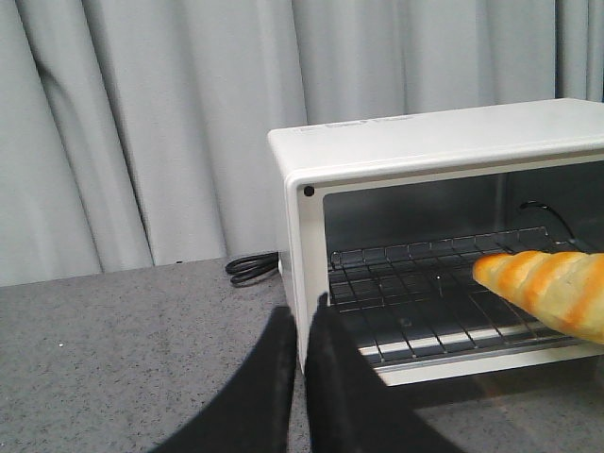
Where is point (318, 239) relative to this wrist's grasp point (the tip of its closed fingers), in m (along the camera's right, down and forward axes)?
(0.012, -0.010, 0.217)

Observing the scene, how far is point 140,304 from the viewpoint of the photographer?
1.885 ft

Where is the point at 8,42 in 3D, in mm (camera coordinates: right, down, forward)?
(-351, -196, 559)

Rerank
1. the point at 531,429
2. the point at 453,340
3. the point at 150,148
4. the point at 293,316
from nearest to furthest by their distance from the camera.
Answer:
the point at 293,316
the point at 531,429
the point at 453,340
the point at 150,148

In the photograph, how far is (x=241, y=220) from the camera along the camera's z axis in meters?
0.702

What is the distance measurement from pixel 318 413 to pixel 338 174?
0.798ft

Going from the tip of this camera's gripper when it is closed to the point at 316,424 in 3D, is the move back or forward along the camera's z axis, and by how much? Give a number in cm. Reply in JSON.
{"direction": "back", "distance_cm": 3.0}

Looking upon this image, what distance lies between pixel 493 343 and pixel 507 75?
1.511 feet

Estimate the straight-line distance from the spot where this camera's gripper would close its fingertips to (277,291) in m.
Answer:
0.466

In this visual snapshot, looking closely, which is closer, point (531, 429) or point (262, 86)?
point (531, 429)

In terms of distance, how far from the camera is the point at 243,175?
0.680m

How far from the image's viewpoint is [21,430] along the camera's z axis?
0.394 m

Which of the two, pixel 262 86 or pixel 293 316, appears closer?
pixel 293 316

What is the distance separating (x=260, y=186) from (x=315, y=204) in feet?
1.212

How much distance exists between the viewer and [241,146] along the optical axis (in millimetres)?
665

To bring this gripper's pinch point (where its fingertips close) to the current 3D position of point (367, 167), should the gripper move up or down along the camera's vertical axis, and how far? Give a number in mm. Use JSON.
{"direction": "up", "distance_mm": 61}

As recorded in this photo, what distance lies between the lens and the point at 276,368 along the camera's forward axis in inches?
3.20

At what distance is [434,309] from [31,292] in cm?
52.2

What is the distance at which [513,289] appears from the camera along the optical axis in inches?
14.06

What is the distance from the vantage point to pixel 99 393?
431 millimetres

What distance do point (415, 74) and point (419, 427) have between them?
660 mm

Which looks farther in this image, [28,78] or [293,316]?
[28,78]

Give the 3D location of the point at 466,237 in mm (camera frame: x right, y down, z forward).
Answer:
(190, 34, 540)

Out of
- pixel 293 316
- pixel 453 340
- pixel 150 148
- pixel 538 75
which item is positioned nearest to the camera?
pixel 293 316

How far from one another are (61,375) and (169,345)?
0.102 m

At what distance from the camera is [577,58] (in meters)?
0.686

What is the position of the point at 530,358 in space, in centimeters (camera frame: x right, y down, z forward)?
(17.8, 11.8, 36.7)
